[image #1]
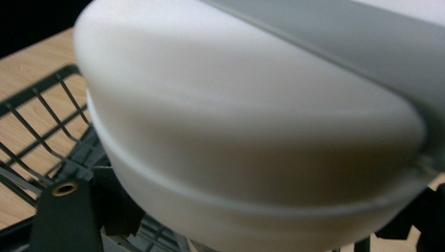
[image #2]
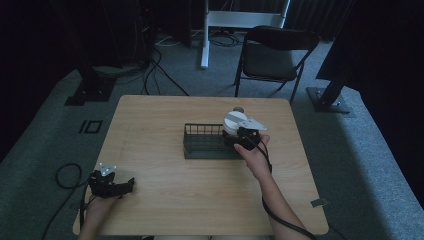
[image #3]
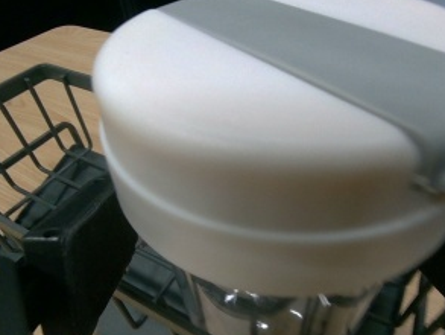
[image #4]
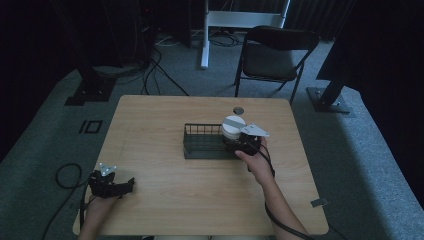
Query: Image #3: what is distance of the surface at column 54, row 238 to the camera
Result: 6.2 cm
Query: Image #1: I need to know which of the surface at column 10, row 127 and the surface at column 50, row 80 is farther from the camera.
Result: The surface at column 10, row 127
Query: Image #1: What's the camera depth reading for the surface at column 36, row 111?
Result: 29.5 cm
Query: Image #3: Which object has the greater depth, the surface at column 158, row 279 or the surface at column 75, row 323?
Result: The surface at column 158, row 279
